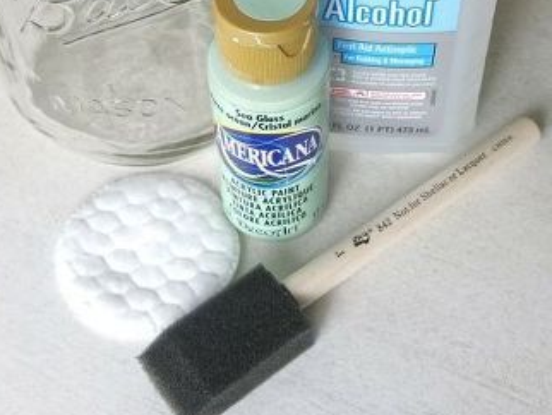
The yellow bottle cap at column 266, row 19 and the foam paint brush at column 275, row 306 sit about 8 centimetres from each other.
